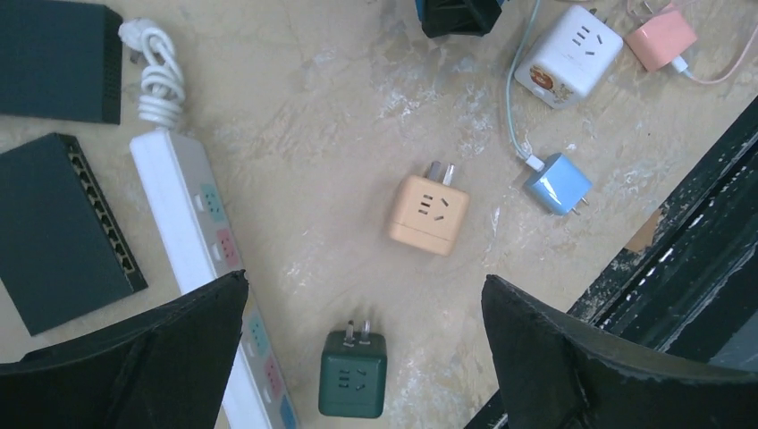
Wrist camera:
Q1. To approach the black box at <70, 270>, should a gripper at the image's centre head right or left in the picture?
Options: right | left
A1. left

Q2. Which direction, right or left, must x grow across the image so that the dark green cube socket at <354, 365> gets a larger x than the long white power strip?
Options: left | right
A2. right

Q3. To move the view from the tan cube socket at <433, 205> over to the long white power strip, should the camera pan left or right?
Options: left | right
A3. left

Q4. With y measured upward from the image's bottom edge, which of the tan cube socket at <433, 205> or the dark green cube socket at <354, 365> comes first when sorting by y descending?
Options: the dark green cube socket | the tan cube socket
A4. the tan cube socket

